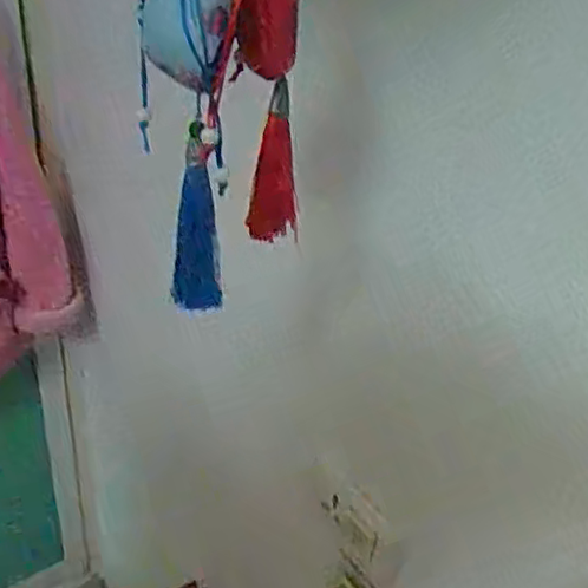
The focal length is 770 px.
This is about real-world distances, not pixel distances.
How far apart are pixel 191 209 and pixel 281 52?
0.094 meters

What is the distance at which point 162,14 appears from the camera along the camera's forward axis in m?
0.322

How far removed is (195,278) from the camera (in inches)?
16.53

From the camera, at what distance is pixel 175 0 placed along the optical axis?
31.3 cm

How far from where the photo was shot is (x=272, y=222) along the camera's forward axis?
410mm

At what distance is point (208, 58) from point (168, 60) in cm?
1.9

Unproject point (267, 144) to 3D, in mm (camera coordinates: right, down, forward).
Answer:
(-13, -72, 375)

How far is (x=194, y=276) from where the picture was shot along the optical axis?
42.0cm

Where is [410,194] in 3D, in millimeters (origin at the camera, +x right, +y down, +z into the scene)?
(83, -71, 555)

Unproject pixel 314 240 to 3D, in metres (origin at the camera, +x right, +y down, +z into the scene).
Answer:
(0.016, -0.041, 0.585)

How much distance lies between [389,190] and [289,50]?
0.236 metres

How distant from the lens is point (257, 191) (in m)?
0.398

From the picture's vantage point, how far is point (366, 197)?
0.567 metres

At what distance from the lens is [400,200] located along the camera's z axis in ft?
1.826

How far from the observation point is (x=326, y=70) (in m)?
0.594
